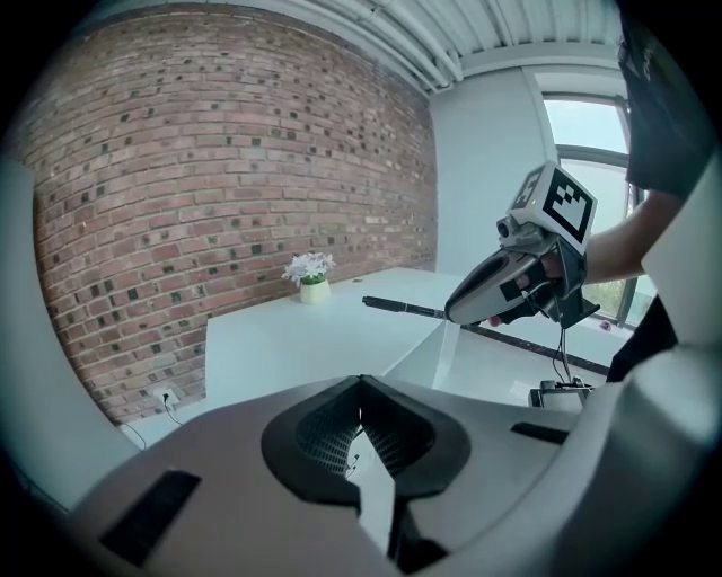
Input: Which is nearer in depth, point <313, 238> or point <335, 431>?
Output: Point <335, 431>, I think.
Input: Which is nearer in depth, point <461, 209> or point <258, 298>?
Output: Point <258, 298>, I think.
Input: Which is nearer in depth, point <326, 337> or point <443, 207>?
Output: Point <326, 337>, I think.
